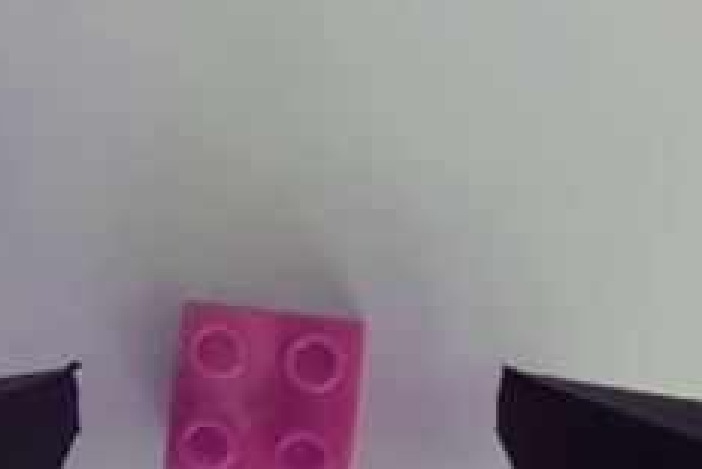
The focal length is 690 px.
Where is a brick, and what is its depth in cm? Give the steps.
Position in the image: (267, 397)
Edge pixels: (169, 386), (355, 411)
Span in pixels = sqrt((355 - 169)^2 + (411 - 386)^2) = 188 px
Real span: about 3.2 cm
Depth = focal length * real span / span in pixels = 690 * 3.2 / 188 = 11.7 cm
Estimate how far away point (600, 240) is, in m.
0.131
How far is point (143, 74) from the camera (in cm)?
14.3
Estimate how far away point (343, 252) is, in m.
0.134
